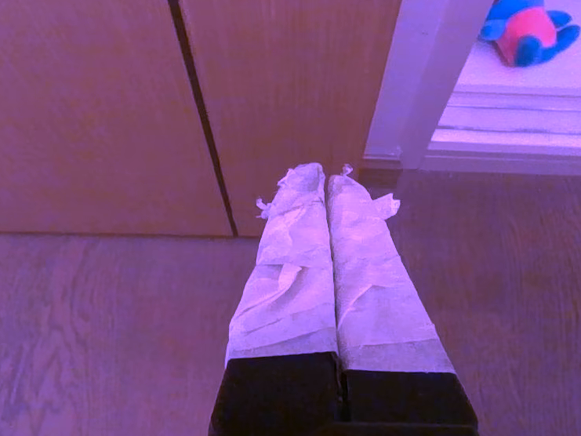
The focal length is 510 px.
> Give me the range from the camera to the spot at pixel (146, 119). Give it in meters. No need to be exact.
0.46
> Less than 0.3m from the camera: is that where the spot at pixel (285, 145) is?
No.
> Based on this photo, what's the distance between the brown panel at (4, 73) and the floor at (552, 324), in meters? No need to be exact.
0.70
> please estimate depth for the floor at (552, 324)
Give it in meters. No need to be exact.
0.69
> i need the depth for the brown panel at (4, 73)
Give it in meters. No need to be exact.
0.40
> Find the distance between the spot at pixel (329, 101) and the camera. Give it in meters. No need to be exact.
0.43
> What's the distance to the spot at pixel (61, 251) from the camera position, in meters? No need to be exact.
0.73
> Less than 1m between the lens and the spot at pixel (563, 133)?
Yes.
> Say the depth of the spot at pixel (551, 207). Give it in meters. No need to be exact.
0.76
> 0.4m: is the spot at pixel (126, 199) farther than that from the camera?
Yes.
